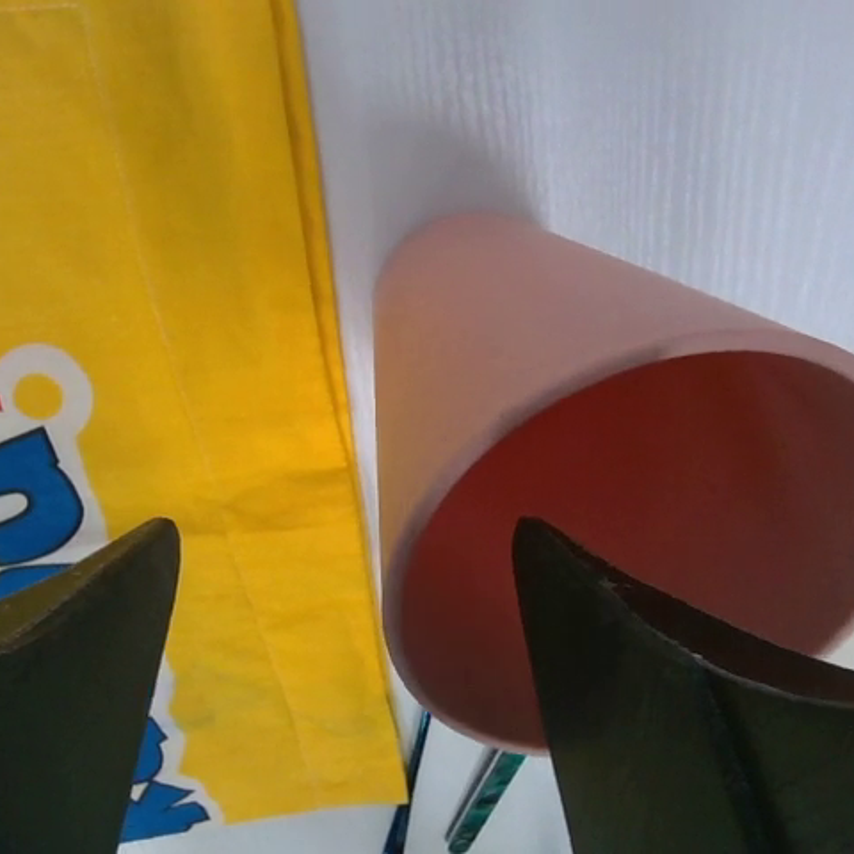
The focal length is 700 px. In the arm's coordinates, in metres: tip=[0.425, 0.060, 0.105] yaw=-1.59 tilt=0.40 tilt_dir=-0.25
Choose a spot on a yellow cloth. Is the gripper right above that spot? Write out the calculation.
Yellow cloth: at (63, 285)
Spot straight below the gripper: (320, 375)
Offset right in the picture ≈ -0.074 m
Offset up in the picture ≈ 0.032 m
Picture right, in the arm's axes = (cos(yaw), sin(yaw)) = (cos(-1.59), sin(-1.59)) = (-0.019, -1.000)
Picture up, in the arm's axes = (-sin(yaw), cos(yaw)) = (1.000, -0.019)
Move = offset right · picture right + offset up · picture up = -0.074 · (-0.019, -1.000) + 0.032 · (1.000, -0.019) = (0.033, 0.073) m
New position = tip + move = (0.425, 0.060) + (0.033, 0.073) = (0.458, 0.133) m
Distance to move = √(0.033² + 0.073²) = 0.080 m
Lined up (within 0.02 m)? 0.080 ≥ 0.02, so no
